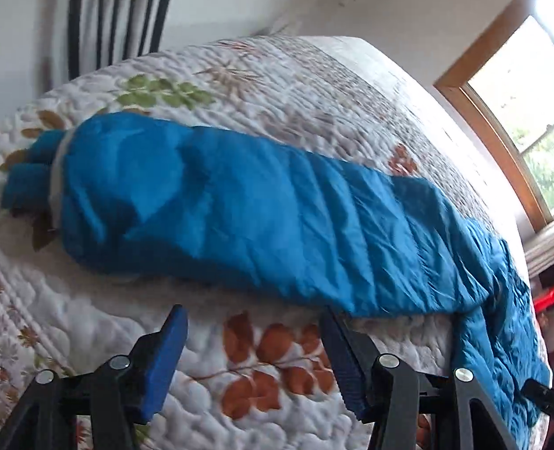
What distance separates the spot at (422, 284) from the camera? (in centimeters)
about 20.8 cm

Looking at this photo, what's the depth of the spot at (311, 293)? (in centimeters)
about 15.9 cm

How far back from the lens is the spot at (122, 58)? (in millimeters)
about 656 mm

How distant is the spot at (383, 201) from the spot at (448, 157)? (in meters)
about 0.449 m

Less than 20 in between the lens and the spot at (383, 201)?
yes

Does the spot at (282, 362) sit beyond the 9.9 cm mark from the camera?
yes

